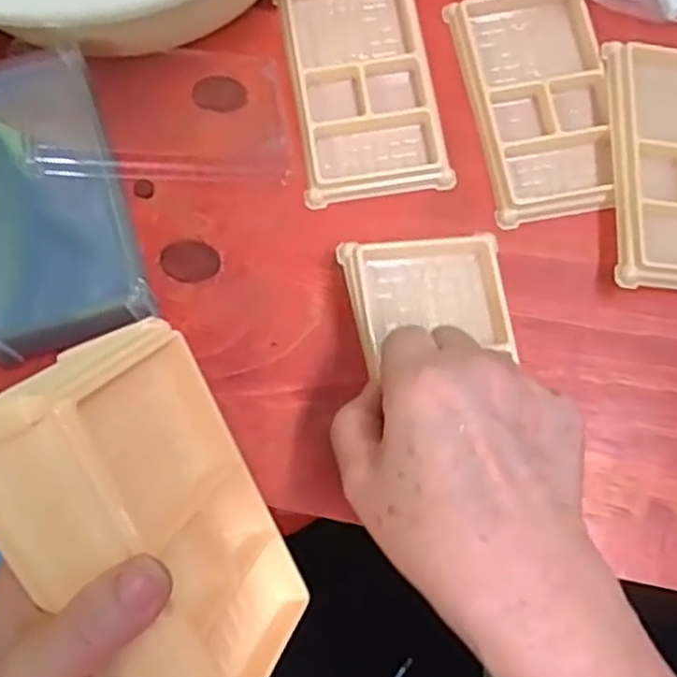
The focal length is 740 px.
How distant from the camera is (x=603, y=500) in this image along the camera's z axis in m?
0.362

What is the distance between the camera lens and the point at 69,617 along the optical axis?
0.229 metres

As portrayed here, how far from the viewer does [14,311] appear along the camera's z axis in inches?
17.68

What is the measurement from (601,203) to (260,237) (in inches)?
7.20

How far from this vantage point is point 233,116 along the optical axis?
416 mm

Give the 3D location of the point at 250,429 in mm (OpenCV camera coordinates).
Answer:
(-45, 46, 372)

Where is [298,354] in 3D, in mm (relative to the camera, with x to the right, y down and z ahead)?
(-21, 9, 381)

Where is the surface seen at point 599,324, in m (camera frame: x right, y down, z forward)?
(0.136, -0.007, 0.386)

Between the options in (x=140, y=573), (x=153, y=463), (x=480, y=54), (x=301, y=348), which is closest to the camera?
(x=140, y=573)

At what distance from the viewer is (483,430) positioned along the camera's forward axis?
0.861ft

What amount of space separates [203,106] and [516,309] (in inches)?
8.14

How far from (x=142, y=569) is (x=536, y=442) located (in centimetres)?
14.4

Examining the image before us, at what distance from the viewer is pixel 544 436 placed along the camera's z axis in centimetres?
27.1

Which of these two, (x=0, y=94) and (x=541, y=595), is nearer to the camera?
(x=541, y=595)

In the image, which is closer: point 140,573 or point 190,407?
point 140,573

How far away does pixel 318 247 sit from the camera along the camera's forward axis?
0.395 m

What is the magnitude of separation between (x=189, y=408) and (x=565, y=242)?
0.229 meters

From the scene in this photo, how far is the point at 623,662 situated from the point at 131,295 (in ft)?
0.831

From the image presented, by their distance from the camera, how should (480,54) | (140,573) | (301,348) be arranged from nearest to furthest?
(140,573), (301,348), (480,54)

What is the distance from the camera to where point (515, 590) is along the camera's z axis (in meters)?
0.240

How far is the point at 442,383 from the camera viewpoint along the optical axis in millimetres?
269

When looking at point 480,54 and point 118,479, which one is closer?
point 118,479

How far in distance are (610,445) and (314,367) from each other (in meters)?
0.153
